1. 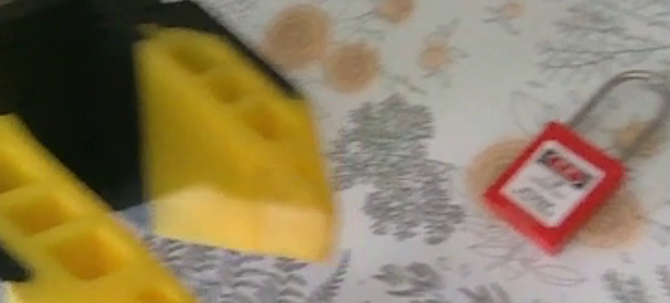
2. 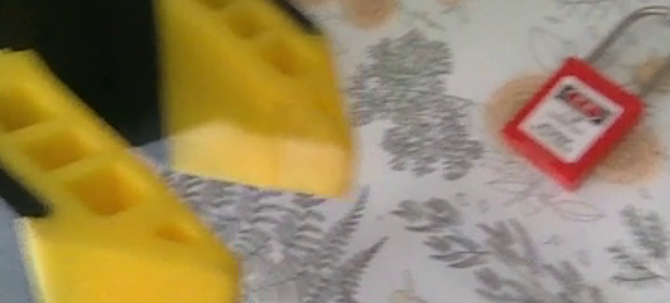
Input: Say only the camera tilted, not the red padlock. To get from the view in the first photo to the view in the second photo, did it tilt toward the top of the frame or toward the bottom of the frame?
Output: toward the bottom of the frame
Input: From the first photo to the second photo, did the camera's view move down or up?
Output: down
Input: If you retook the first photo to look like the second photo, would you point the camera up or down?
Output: down
